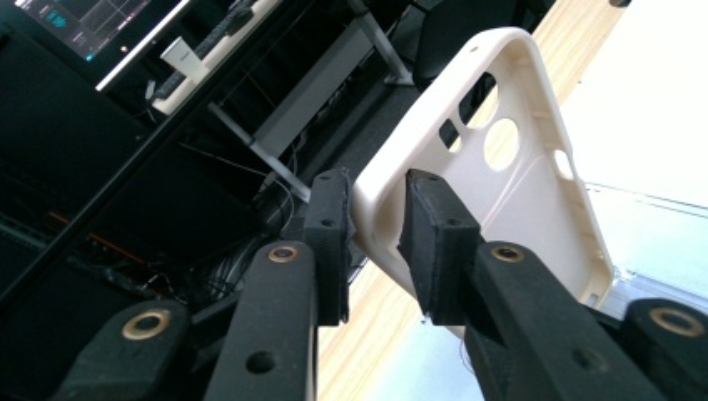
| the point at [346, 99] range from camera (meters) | 2.03 |
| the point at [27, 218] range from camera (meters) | 1.28 |
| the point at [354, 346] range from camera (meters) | 0.30 |
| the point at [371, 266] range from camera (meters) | 0.34 |
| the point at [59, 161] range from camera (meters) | 1.21 |
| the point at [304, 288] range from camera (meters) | 0.07 |
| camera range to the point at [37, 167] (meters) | 1.21 |
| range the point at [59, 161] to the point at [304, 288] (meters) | 1.52 |
